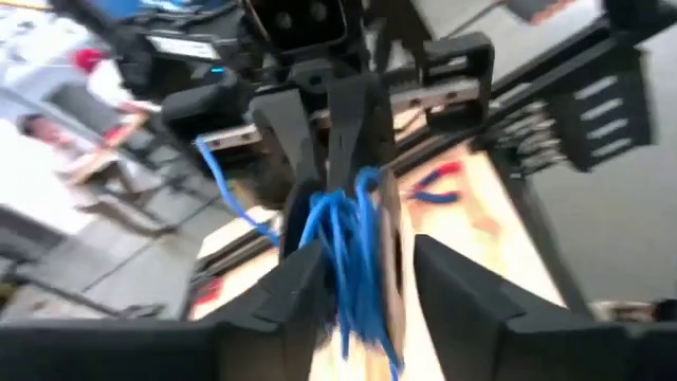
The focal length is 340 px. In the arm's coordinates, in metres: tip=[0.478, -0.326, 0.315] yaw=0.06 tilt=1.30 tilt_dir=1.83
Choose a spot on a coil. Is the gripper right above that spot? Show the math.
Coil: at (349, 254)
Where the gripper would land: below the picture
Error right in the picture ≈ -0.004 m
Error up in the picture ≈ -0.004 m
Picture right, in the arm's axes = (cos(yaw), sin(yaw)) = (cos(0.06), sin(0.06)) = (0.998, 0.060)
Picture up, in the arm's axes = (-sin(yaw), cos(yaw)) = (-0.060, 0.998)
Move = error right · picture right + error up · picture up = -0.004 · (0.998, 0.060) + (-0.004) · (-0.060, 0.998) = (-0.004, -0.004) m
Goal = tip + move = (0.478, -0.326) + (-0.004, -0.004) = (0.474, -0.330) m
Length of the move = √((-0.004)² + (-0.004)²) = 0.006 m
Lined up (within 0.02 m)? 0.006 < 0.02, so yes
